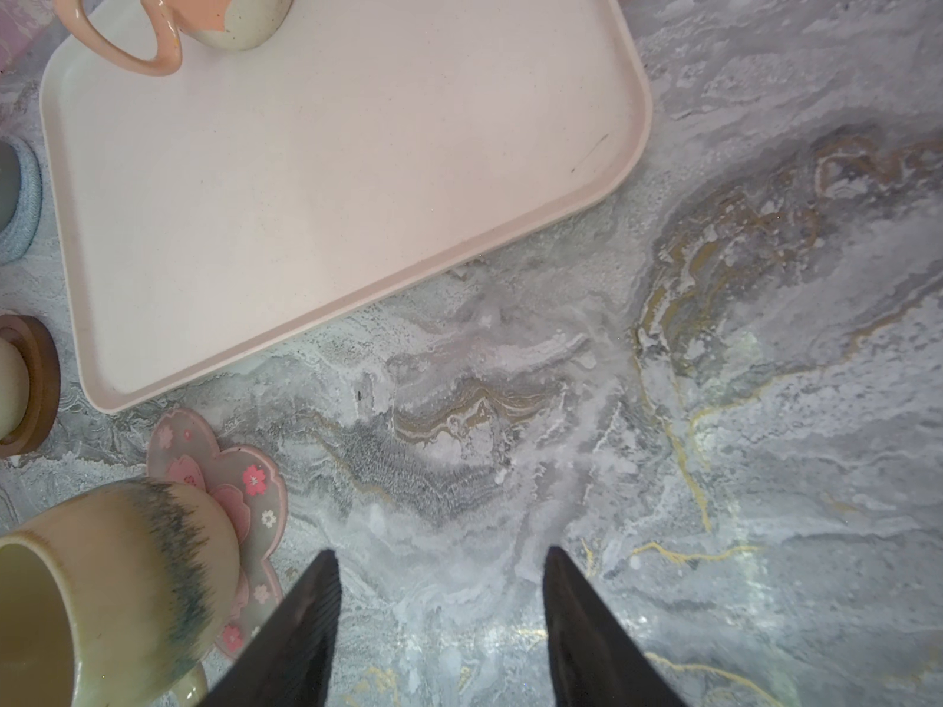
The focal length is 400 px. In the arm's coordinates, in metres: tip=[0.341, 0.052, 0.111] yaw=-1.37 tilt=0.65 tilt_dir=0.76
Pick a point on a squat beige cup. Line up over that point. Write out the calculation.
Squat beige cup: pixel (94, 587)
Where the gripper would land: (512, 475)
Gap right in the image ≈ -0.155 m
Gap up in the image ≈ -0.037 m
Image right, in the arm's axes = (cos(yaw), sin(yaw)) = (cos(-1.37), sin(-1.37)) = (0.199, -0.980)
Image up, in the arm's axes = (-sin(yaw), cos(yaw)) = (0.980, 0.199)
Move = gap right × image right + gap up × image up = -0.155 × (0.199, -0.980) + (-0.037) × (0.980, 0.199) = (-0.067, 0.145) m
Target = tip + move = (0.341, 0.052) + (-0.067, 0.145) = (0.274, 0.197) m
Length of the move = √((-0.067)² + 0.145²) = 0.160 m
Already lined up (within 0.02 m)? 0.160 ≥ 0.02, so no
